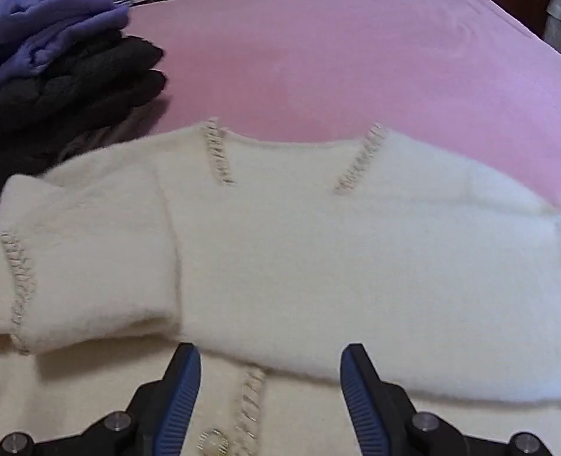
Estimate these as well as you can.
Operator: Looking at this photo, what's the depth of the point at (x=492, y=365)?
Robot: 7.9 inches
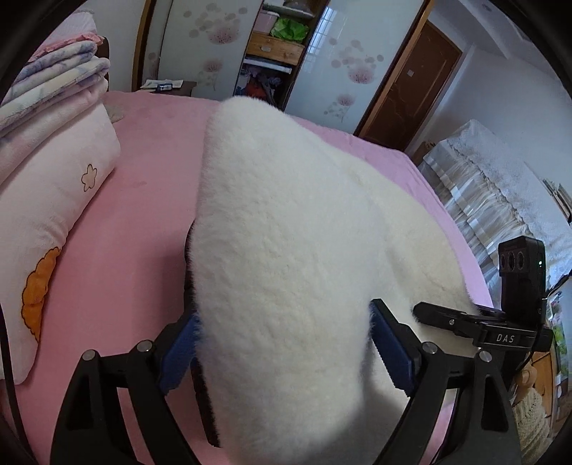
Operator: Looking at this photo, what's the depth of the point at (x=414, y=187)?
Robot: 38.2 inches
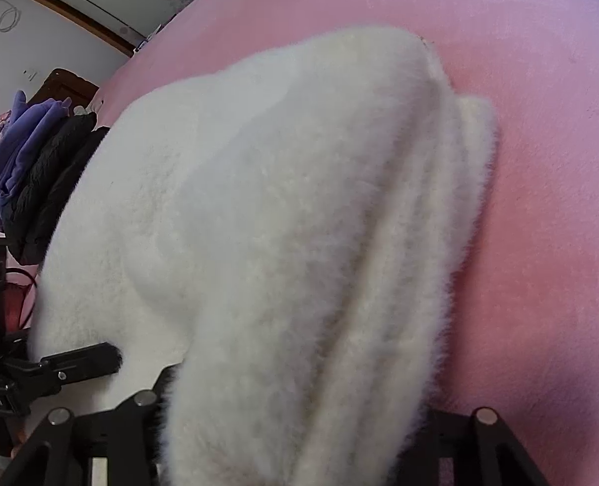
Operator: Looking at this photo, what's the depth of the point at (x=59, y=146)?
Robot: 14.7 inches
